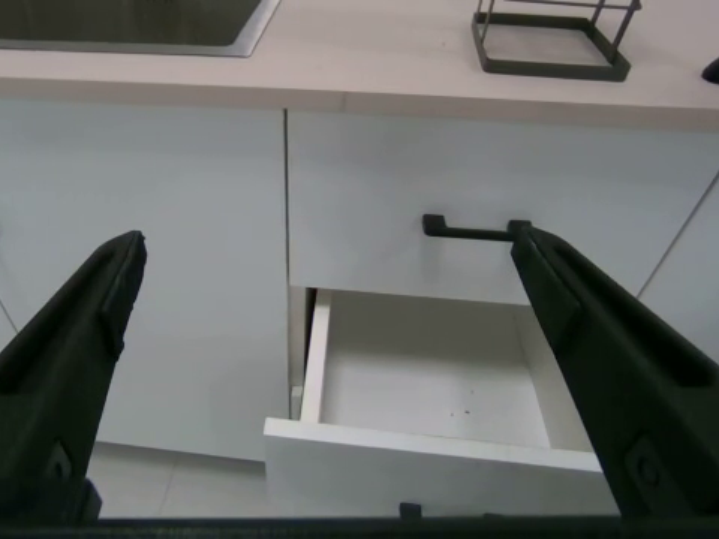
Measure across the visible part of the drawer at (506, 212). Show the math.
True size ≈ 36.1 cm
Endpoints: (289, 201), (684, 221)
Apparent size = √((684 − 289)² + (221 − 201)²) = 396 px
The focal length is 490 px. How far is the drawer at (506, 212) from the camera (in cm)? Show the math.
Depth = focal length × true size / apparent size = 490 × 36.1 / 396 = 44.7 cm
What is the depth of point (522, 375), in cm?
65.9
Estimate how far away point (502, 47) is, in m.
0.45
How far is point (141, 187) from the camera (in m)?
0.47
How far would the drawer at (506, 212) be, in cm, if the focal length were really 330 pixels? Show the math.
Depth = focal length × true size / apparent size = 330 × 36.1 / 396 = 30.1 cm
